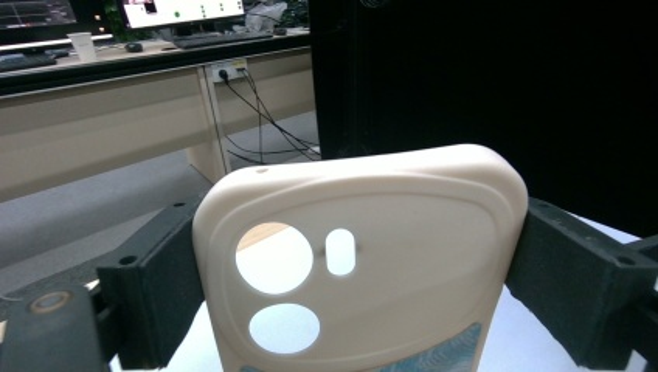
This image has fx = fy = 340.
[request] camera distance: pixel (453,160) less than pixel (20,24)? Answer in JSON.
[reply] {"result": true}
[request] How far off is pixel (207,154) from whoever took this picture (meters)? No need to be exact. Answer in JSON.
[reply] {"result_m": 1.79}
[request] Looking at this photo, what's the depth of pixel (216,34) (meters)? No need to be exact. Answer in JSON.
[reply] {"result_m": 1.73}
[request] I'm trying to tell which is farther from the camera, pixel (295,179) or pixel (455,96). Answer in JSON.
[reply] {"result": "pixel (455,96)"}
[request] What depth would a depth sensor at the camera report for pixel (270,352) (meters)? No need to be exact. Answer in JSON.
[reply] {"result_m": 0.09}
